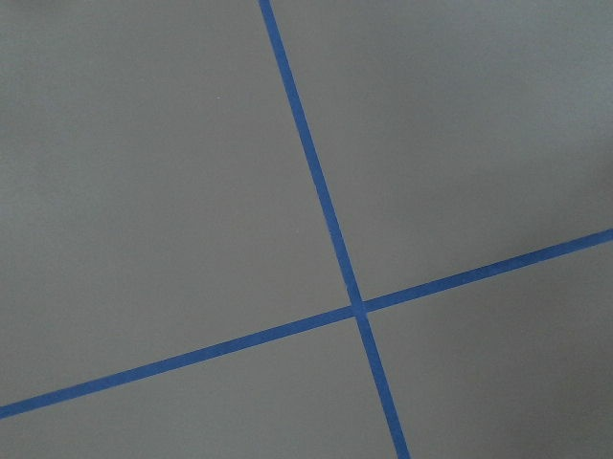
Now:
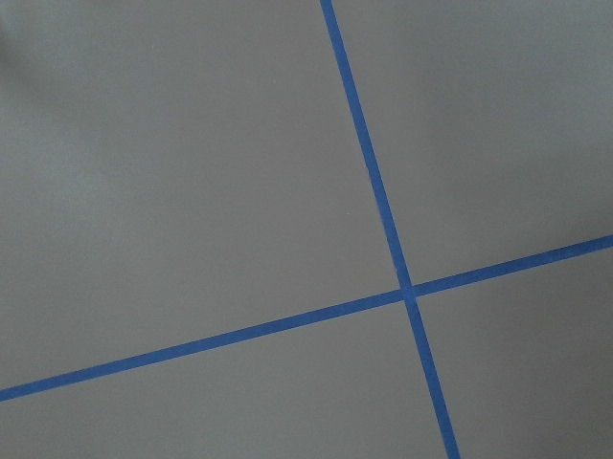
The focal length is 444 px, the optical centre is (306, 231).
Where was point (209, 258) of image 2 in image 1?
[155, 280]
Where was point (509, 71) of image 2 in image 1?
[451, 86]
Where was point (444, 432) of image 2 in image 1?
[397, 447]
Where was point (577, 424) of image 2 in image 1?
[524, 431]
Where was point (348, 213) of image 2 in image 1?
[297, 230]
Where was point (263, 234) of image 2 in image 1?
[212, 254]
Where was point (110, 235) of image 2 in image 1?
[50, 259]
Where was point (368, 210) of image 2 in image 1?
[317, 227]
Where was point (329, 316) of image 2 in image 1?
[280, 336]
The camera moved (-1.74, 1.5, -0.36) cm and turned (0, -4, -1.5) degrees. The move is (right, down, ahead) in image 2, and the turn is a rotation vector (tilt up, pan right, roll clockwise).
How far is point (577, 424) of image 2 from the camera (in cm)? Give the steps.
Same point in image 1: (524, 431)
Lens distortion: small
Corrected for the turn = (524, 431) rotated by (0, 4, 1.5) degrees = (558, 445)
Parallax in y = 445 - 424 = 21 px
Pixels from centre = 445 - 231 = 214 px
Depth = (focal length * move down - pixels from centre * move ahead) / parallax = (444 * 1.5 - 214 * (-0.36)) / 21 = (666 - (-77.04)) / 21 = 743.04 / 21 = 35.4 cm
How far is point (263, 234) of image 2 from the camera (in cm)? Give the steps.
Same point in image 1: (212, 254)
Lens distortion: small
Corrected for the turn = (212, 254) rotated by (0, 4, 1.5) degrees = (243, 252)
Parallax in x = 243 - 263 = -20 px
Pixels from centre = 243 - 306 = -63 px
Depth = (focal length * move right - pixels from centre * move ahead) / parallax = (444 * (-1.74) - (-63) * (-0.36)) / (-20) = (-772.56 - 22.68) / (-20) = -795.24 / (-20) = 39.8 cm
